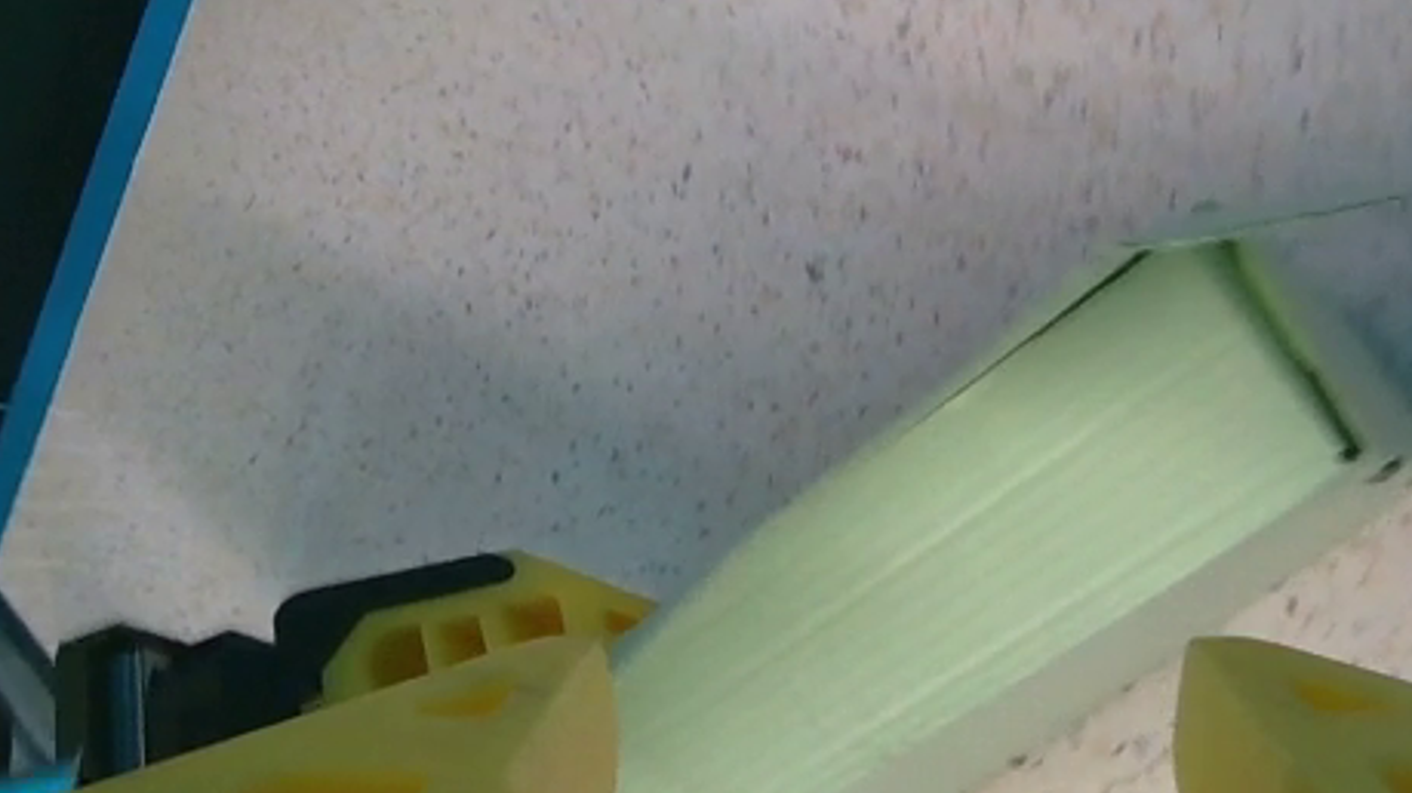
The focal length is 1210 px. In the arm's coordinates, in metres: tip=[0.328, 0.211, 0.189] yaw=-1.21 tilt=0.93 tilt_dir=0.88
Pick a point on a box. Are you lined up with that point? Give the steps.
Box: at (1025, 545)
Spot straight below the gripper: (1398, 653)
Gap right in the image ≈ -0.026 m
Gap up in the image ≈ 0.017 m
Image right, in the arm's axes = (cos(yaw), sin(yaw)) = (cos(-1.21), sin(-1.21)) = (0.353, -0.936)
Image up, in the arm's axes = (-sin(yaw), cos(yaw)) = (0.936, 0.353)
Move = gap right · image right + gap up · image up = -0.026 · (0.353, -0.936) + 0.017 · (0.936, 0.353) = (0.007, 0.030) m
Target = tip + move = (0.328, 0.211) + (0.007, 0.030) = (0.335, 0.241) m
Length of the move = √(0.007² + 0.030²) = 0.031 m
Lined up (within 0.02 m)? 0.031 ≥ 0.02, so no
